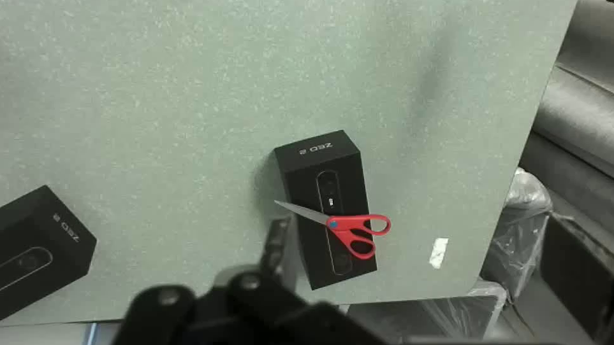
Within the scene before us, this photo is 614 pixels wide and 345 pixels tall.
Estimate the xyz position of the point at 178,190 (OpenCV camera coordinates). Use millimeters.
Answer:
(-172, 24, 635)

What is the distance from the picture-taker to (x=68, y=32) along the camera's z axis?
0.527m

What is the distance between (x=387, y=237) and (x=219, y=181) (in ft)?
0.949

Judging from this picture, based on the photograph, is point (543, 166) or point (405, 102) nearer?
point (405, 102)

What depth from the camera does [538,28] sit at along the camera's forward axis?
2.124 ft

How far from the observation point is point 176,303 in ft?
0.351

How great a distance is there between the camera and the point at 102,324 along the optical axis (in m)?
0.722

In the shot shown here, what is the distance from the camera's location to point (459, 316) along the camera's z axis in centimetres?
124.3

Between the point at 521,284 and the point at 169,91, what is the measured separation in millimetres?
993

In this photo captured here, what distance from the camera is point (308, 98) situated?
0.619m

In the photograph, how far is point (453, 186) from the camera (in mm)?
738

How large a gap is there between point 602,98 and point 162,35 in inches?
42.74

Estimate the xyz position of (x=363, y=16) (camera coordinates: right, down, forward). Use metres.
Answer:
(0.072, -0.196, 0.587)

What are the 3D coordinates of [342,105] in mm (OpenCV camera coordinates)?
(49, -91, 634)

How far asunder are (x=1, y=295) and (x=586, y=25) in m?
1.374

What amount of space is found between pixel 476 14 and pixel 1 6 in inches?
21.97

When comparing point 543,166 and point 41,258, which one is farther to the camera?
point 543,166

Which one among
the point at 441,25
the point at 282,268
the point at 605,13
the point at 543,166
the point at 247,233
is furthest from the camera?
the point at 543,166

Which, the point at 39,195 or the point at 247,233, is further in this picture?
the point at 247,233

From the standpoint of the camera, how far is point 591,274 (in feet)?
0.415

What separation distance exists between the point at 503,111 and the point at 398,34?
0.218 meters

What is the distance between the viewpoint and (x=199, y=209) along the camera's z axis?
65.5 centimetres

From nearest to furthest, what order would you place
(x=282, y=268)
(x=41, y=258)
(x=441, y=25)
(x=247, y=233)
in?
(x=282, y=268) < (x=41, y=258) < (x=441, y=25) < (x=247, y=233)
